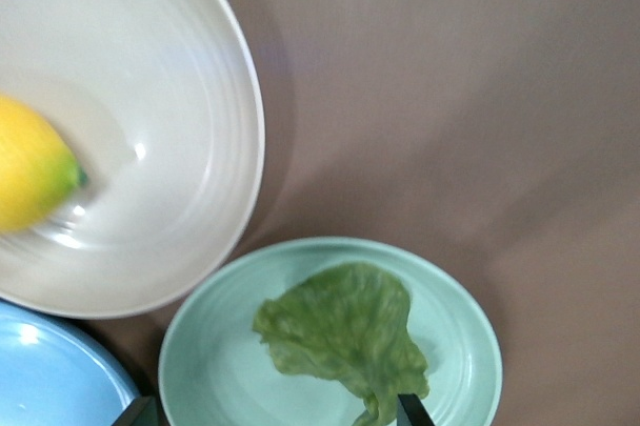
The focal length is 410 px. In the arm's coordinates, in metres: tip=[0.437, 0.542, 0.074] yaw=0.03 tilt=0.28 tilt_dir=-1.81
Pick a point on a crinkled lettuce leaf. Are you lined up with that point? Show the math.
Crinkled lettuce leaf: pixel (337, 325)
Where the gripper would land: (293, 319)
Offset right in the image ≈ 0.024 m
Offset up in the image ≈ -0.002 m
Image right, in the arm's axes = (cos(yaw), sin(yaw)) = (cos(0.03), sin(0.03)) = (1.000, 0.030)
Image up, in the arm's axes = (-sin(yaw), cos(yaw)) = (-0.030, 1.000)
Move = offset right × image right + offset up × image up = 0.024 × (1.000, 0.030) + (-0.002) × (-0.030, 1.000) = (0.024, -0.001) m
New position = tip + move = (0.437, 0.542) + (0.024, -0.001) = (0.461, 0.541) m
Distance to move = √(0.024² + (-0.001)²) = 0.024 m
Lined up (within 0.02 m)? 0.024 ≥ 0.02, so no
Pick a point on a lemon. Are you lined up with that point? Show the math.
Lemon: pixel (23, 171)
Where the gripper would land: (293, 319)
Offset right in the image ≈ -0.108 m
Offset up in the image ≈ 0.086 m
Image right, in the arm's axes = (cos(yaw), sin(yaw)) = (cos(0.03), sin(0.03)) = (1.000, 0.030)
Image up, in the arm's axes = (-sin(yaw), cos(yaw)) = (-0.030, 1.000)
Move = offset right × image right + offset up × image up = -0.108 × (1.000, 0.030) + 0.086 × (-0.030, 1.000) = (-0.111, 0.083) m
New position = tip + move = (0.437, 0.542) + (-0.111, 0.083) = (0.326, 0.625) m
Distance to move = √((-0.111)² + 0.083²) = 0.139 m
Lined up (within 0.02 m)? 0.139 ≥ 0.02, so no
